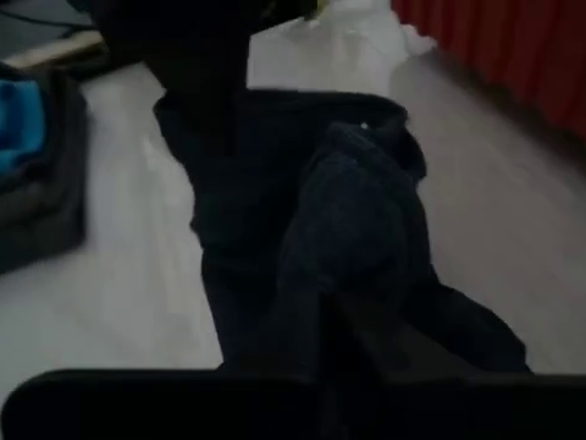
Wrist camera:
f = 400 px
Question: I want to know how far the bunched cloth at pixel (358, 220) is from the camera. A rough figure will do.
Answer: The depth is 12 cm.

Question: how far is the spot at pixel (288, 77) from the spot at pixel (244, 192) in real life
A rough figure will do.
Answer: Looks like 29 cm.

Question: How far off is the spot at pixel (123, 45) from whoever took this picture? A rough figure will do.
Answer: Around 17 cm.

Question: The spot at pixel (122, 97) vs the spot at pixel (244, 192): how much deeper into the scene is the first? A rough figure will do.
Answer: 28 cm farther.

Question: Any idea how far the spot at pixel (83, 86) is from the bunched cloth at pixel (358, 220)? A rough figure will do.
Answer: Straight line: 52 cm.

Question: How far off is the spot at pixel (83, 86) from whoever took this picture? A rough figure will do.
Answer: That's 51 cm.

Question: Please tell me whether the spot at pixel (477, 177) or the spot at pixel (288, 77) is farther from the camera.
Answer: My answer is the spot at pixel (288, 77).

